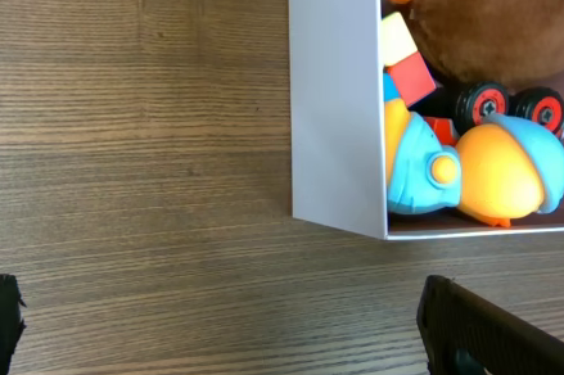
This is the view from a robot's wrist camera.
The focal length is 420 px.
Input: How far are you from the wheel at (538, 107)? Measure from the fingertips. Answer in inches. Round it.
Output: ~9 in
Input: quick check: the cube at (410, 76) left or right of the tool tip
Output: Right
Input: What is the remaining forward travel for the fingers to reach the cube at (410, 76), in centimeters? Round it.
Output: ~15 cm
